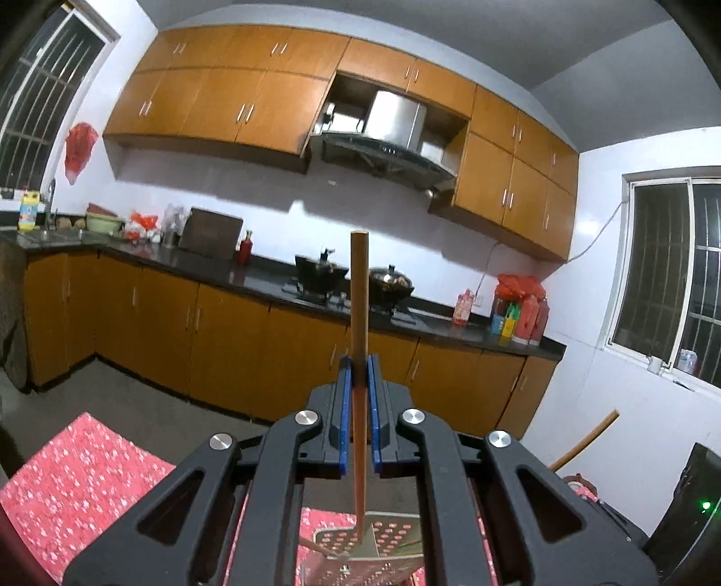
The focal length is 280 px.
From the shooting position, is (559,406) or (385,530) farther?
(559,406)

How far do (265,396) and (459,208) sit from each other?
153.3 centimetres

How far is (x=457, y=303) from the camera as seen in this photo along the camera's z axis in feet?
6.27

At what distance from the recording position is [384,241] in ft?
6.10

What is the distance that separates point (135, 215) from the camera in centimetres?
145.6

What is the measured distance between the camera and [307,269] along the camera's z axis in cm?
146.7

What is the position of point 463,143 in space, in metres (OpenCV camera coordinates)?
(0.660, -0.946, 1.494)

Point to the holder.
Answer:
[374, 548]

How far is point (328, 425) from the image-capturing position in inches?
3.03

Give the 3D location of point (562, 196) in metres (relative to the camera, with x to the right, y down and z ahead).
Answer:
(1.550, -0.735, 1.621)

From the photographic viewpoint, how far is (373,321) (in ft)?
4.41

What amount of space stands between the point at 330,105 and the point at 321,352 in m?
1.58

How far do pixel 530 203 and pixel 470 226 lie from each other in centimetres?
48.5

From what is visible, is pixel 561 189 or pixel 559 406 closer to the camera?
pixel 559 406

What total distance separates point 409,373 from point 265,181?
1.50 metres

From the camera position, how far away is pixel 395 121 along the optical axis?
144.8cm

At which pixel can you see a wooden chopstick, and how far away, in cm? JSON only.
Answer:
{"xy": [358, 316], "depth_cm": 10.9}

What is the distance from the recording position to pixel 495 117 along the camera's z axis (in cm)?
145.9

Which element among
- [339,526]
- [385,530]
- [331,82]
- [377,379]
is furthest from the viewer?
[331,82]
